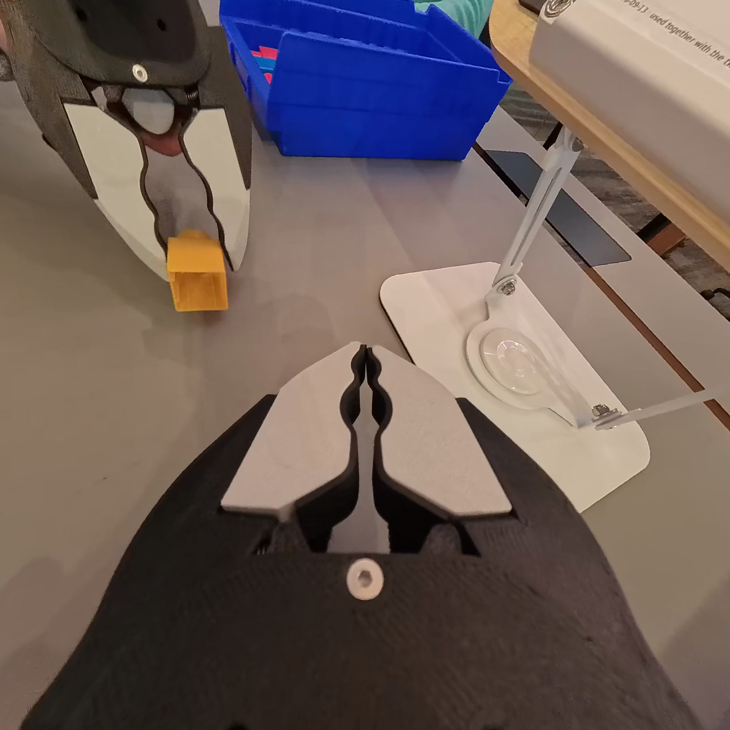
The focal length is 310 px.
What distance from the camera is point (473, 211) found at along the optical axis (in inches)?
14.90

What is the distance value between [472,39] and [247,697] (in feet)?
1.97

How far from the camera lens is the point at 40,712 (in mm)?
40

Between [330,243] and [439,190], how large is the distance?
191 millimetres

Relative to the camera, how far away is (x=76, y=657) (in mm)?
45

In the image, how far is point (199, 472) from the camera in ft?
0.23

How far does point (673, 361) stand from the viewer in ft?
1.06

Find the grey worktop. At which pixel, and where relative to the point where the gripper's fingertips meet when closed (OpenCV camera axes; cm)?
(316, 221), offset (-4.8, -13.2, 15.3)

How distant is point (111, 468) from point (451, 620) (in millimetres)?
186

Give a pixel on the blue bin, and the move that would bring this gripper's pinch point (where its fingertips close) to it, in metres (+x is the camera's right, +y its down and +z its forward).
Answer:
(375, 118), offset (0.011, -0.264, 0.193)

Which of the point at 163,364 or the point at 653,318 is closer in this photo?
the point at 163,364

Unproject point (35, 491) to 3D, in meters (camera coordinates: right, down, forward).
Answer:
(-0.160, 0.061, 0.148)

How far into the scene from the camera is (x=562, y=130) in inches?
6.36

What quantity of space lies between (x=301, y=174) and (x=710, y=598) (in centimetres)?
48.3

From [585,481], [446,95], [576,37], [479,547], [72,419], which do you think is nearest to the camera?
[479,547]

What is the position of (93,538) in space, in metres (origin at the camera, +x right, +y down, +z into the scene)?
(-0.128, 0.082, 0.145)

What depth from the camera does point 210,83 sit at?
0.17 m

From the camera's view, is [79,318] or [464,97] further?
[464,97]

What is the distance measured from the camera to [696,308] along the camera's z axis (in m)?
0.39
